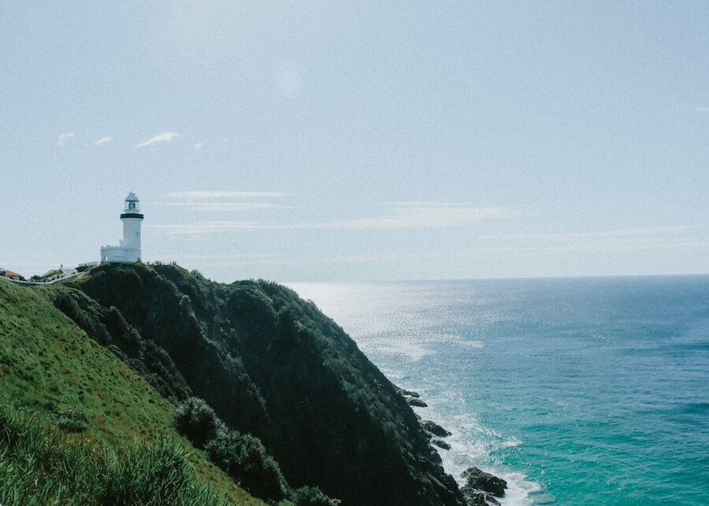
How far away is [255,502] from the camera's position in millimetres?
25094

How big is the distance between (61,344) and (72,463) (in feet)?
66.4

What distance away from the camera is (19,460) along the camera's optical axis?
12.0m

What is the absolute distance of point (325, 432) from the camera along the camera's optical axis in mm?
48938

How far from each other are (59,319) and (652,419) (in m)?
75.2

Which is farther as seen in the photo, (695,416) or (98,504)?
(695,416)

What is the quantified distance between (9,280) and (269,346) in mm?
27994

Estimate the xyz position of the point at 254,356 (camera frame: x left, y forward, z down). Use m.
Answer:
(12.15, 54.97, 12.68)

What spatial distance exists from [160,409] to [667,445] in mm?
60314

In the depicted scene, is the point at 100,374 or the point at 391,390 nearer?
the point at 100,374

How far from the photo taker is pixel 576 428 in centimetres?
6394

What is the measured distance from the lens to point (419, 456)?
51625mm

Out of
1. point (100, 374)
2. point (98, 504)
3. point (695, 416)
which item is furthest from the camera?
point (695, 416)

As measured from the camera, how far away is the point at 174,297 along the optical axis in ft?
164

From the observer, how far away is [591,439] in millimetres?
59969

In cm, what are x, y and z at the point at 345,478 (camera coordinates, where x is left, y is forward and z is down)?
(91, 4547, 2272)

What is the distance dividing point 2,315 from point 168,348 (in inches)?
769

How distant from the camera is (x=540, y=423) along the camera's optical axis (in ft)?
219

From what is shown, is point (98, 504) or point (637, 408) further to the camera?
point (637, 408)

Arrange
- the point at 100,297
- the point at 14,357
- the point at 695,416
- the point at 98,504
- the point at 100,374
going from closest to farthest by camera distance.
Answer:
the point at 98,504 < the point at 14,357 < the point at 100,374 < the point at 100,297 < the point at 695,416

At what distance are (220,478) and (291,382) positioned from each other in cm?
2868

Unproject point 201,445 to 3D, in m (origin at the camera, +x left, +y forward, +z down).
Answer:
(9.69, 28.50, 12.15)

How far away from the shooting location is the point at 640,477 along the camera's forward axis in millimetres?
49562
